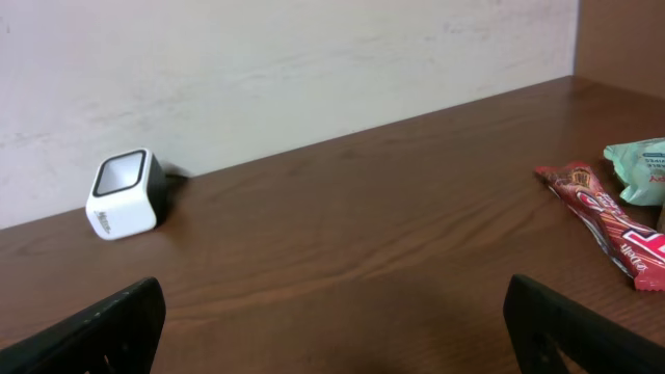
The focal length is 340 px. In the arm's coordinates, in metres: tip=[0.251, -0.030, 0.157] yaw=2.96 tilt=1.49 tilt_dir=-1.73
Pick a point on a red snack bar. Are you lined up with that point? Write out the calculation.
Red snack bar: pixel (609, 224)
Spot straight below the gripper: below the picture
Gap right in the picture ≈ 0.213 m
Gap up in the picture ≈ 0.174 m
Picture right, in the arm's axes = (cos(yaw), sin(yaw)) = (cos(2.96), sin(2.96)) = (-0.984, 0.181)
Picture up, in the arm's axes = (-sin(yaw), cos(yaw)) = (-0.181, -0.984)
Move = gap right × picture right + gap up × picture up = 0.213 × (-0.984, 0.181) + 0.174 × (-0.181, -0.984) = (-0.241, -0.133) m
Goal = tip + move = (0.251, -0.030) + (-0.241, -0.133) = (0.010, -0.163) m
Length of the move = √((-0.241)² + (-0.133)²) = 0.275 m
Lined up (within 0.02 m)? 0.275 ≥ 0.02, so no
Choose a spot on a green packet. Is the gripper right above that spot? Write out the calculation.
Green packet: pixel (642, 170)
Spot straight below the gripper: below the picture
Gap right in the picture ≈ 0.276 m
Gap up in the picture ≈ 0.225 m
Picture right, in the arm's axes = (cos(yaw), sin(yaw)) = (cos(2.96), sin(2.96)) = (-0.984, 0.181)
Picture up, in the arm's axes = (-sin(yaw), cos(yaw)) = (-0.181, -0.984)
Move = gap right × picture right + gap up × picture up = 0.276 × (-0.984, 0.181) + 0.225 × (-0.181, -0.984) = (-0.312, -0.171) m
Goal = tip + move = (0.251, -0.030) + (-0.312, -0.171) = (-0.061, -0.201) m
Length of the move = √((-0.312)² + (-0.171)²) = 0.356 m
Lined up (within 0.02 m)? 0.356 ≥ 0.02, so no
